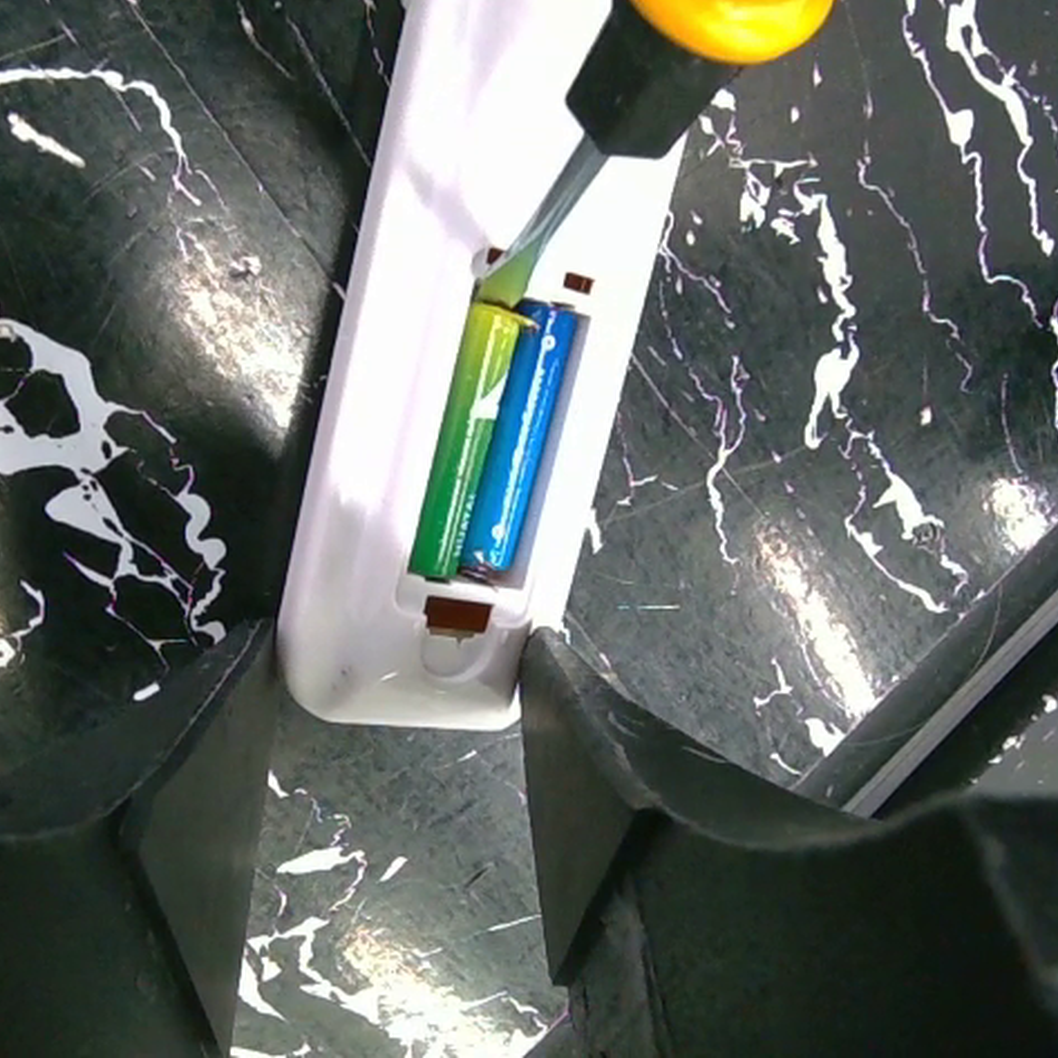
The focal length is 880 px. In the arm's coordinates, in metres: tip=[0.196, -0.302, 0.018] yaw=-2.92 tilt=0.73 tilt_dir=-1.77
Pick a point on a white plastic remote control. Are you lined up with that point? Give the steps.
White plastic remote control: at (403, 320)
Spot straight below the gripper: (394, 642)
Gap right in the picture ≈ -0.002 m
Gap up in the picture ≈ 0.053 m
Picture right, in the arm's axes = (cos(yaw), sin(yaw)) = (cos(-2.92), sin(-2.92)) = (-0.976, -0.220)
Picture up, in the arm's axes = (-sin(yaw), cos(yaw)) = (0.220, -0.976)
Move = gap right × picture right + gap up × picture up = -0.002 × (-0.976, -0.220) + 0.053 × (0.220, -0.976) = (0.014, -0.051) m
New position = tip + move = (0.196, -0.302) + (0.014, -0.051) = (0.210, -0.353) m
Distance to move = √(0.014² + (-0.051)²) = 0.053 m
Lined up (within 0.02 m)? 0.053 ≥ 0.02, so no
